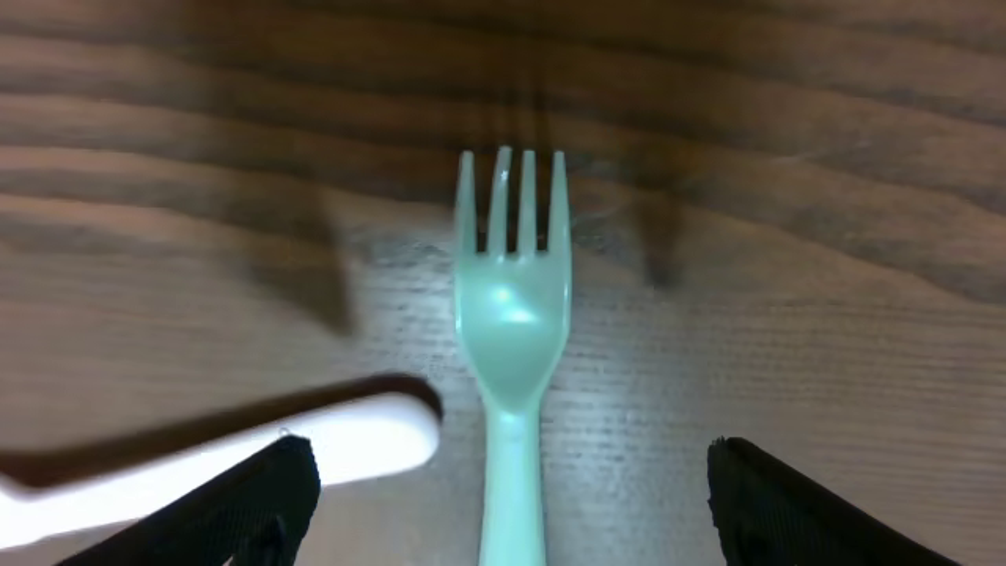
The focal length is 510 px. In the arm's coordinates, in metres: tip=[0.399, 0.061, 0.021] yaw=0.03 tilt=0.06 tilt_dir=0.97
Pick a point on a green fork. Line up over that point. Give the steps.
Green fork: pixel (511, 337)
Going straight down, the gripper lands at: (500, 386)
Gap right in the image ≈ 0.002 m
Gap up in the image ≈ 0.013 m
Image right, in the arm's axes = (cos(yaw), sin(yaw)) = (cos(0.03), sin(0.03)) = (1.000, 0.030)
Image up, in the arm's axes = (-sin(yaw), cos(yaw)) = (-0.030, 1.000)
Move = gap right × image right + gap up × image up = 0.002 × (1.000, 0.030) + 0.013 × (-0.030, 1.000) = (0.002, 0.013) m
New position = tip + move = (0.399, 0.061) + (0.002, 0.013) = (0.401, 0.074) m
Length of the move = √(0.002² + 0.013²) = 0.013 m
Already lined up (within 0.02 m)? 0.013 < 0.02, so yes
